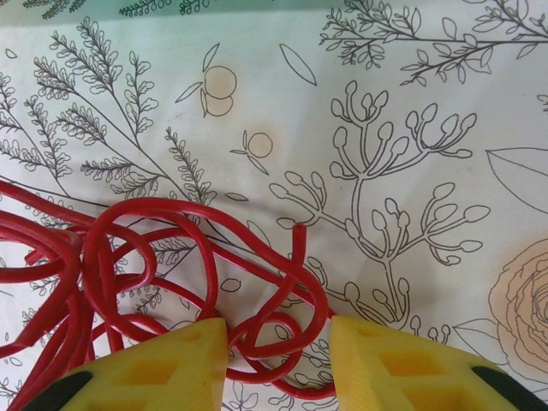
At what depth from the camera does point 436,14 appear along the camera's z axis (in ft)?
0.258

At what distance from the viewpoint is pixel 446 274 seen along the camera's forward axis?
8.6cm

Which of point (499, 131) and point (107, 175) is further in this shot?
point (107, 175)

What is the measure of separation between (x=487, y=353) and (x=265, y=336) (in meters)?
0.060

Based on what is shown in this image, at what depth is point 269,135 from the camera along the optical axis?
0.296 ft

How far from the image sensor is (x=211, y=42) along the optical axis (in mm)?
90

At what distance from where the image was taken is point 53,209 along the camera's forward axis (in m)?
0.099

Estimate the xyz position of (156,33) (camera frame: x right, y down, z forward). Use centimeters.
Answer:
(-3.4, -4.8, 9.2)

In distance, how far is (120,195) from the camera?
101 mm

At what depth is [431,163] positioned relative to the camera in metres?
0.083

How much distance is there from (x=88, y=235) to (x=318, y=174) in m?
0.061

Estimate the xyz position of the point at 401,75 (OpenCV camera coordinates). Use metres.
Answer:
(0.031, -0.032, 0.082)

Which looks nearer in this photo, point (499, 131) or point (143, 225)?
point (499, 131)

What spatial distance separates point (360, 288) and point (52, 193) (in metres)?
0.099

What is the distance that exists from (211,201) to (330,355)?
5.6cm

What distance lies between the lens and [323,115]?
8.7cm

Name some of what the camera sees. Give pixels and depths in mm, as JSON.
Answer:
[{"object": "floral tablecloth", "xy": [411, 128], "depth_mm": 83}]
